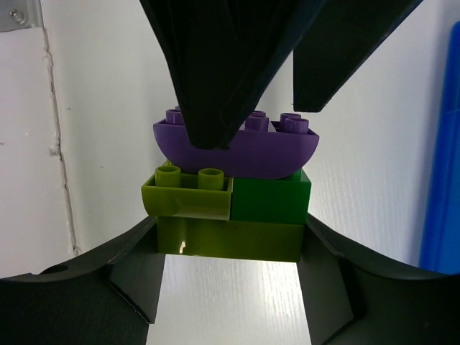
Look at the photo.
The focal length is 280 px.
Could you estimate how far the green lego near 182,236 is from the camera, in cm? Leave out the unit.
11.9
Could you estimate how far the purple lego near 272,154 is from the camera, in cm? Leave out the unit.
10.7
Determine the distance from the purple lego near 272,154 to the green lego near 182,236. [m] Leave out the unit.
0.051
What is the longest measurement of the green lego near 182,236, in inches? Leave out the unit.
2.4
